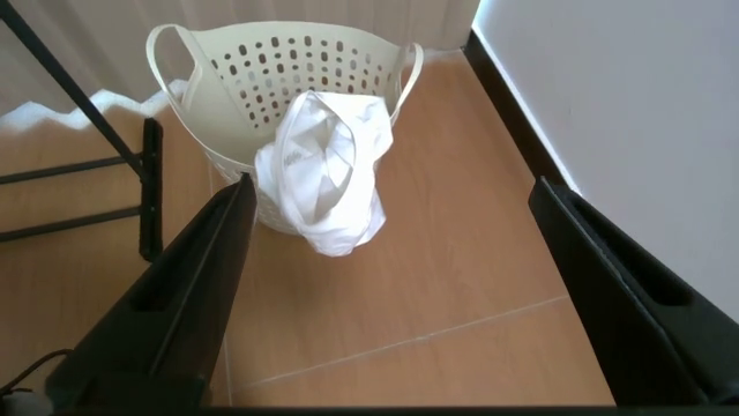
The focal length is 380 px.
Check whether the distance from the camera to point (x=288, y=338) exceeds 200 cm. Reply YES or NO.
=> NO
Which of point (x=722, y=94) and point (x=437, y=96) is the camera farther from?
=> point (x=437, y=96)
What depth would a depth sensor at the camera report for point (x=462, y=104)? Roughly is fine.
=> about 112 cm
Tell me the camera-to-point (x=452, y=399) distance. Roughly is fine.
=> about 73 cm
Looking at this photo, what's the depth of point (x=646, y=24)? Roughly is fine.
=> about 64 cm
